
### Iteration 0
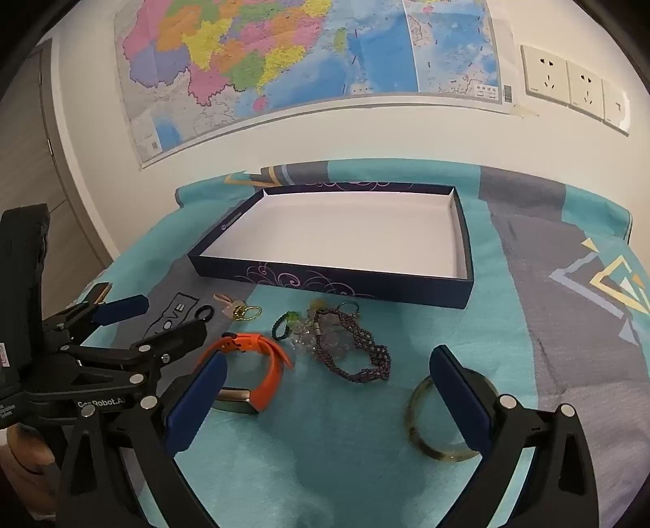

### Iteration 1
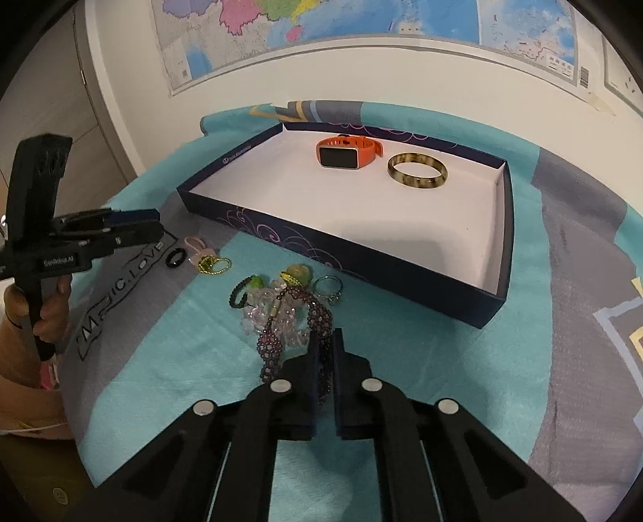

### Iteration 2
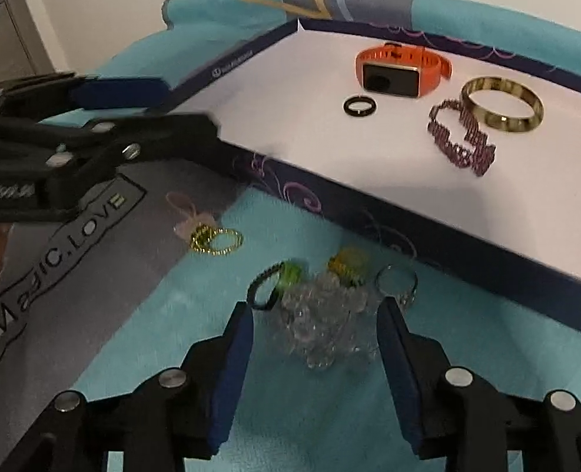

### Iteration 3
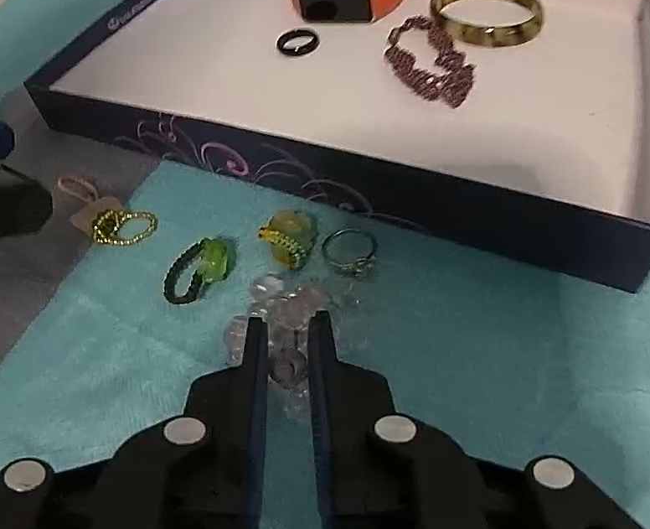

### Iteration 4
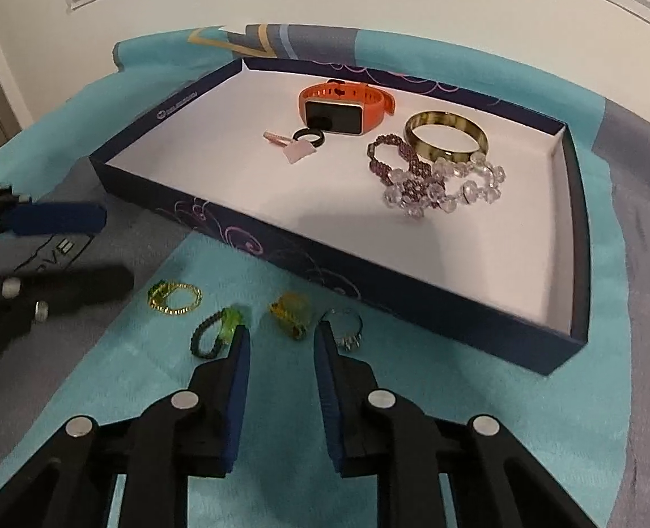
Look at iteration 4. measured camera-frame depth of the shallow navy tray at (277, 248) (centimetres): 15
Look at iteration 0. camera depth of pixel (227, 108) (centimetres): 38
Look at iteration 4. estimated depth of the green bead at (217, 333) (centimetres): 15
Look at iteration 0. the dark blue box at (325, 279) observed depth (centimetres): 21
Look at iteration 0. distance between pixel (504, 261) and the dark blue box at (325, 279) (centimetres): 19
